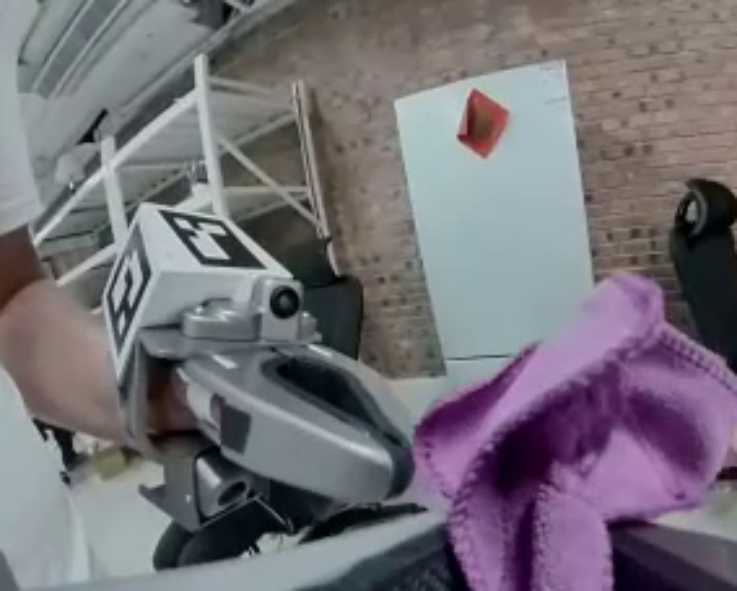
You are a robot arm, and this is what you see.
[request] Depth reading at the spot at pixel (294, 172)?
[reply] Approx. 2.154 m.
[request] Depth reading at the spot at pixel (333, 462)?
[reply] Approx. 0.130 m.
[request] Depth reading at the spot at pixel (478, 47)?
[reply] Approx. 1.509 m.
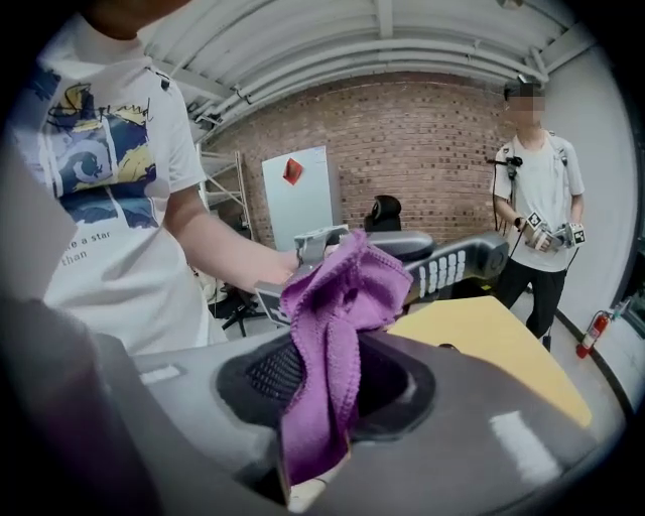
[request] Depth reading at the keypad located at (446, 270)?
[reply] Approx. 0.123 m.
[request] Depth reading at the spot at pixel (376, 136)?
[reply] Approx. 1.207 m.
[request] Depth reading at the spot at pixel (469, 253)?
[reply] Approx. 0.117 m.
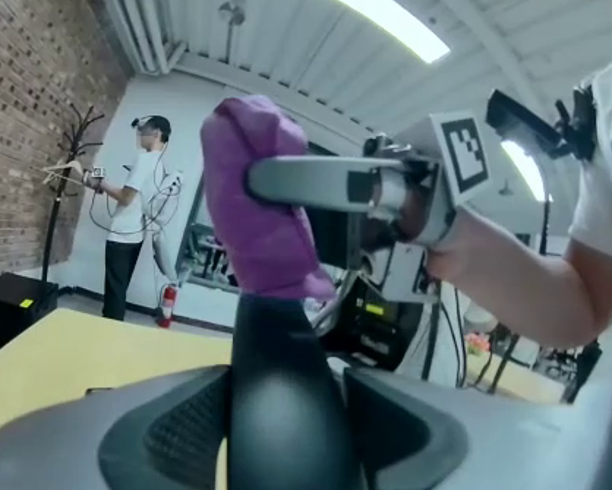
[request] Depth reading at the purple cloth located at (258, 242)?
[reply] Approx. 0.138 m.
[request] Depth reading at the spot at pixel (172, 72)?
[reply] Approx. 1.823 m.
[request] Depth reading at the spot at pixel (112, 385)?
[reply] Approx. 0.272 m.
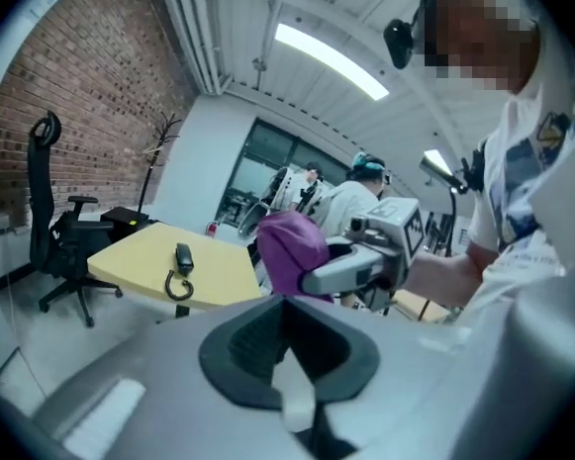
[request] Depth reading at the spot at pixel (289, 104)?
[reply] Approx. 2.086 m.
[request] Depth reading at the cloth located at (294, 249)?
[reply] Approx. 0.146 m.
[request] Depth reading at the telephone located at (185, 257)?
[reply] Approx. 0.441 m.
